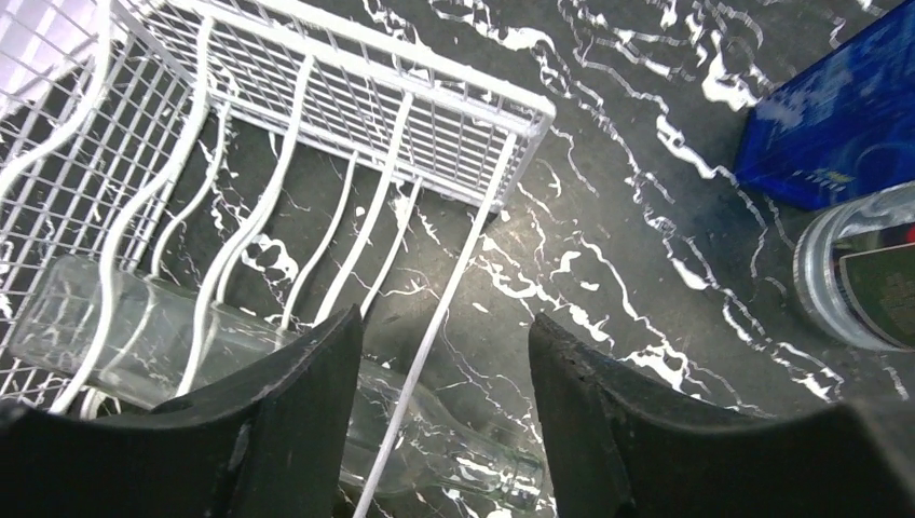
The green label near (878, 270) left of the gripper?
nope
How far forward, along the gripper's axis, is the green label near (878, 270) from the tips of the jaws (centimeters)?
6.4
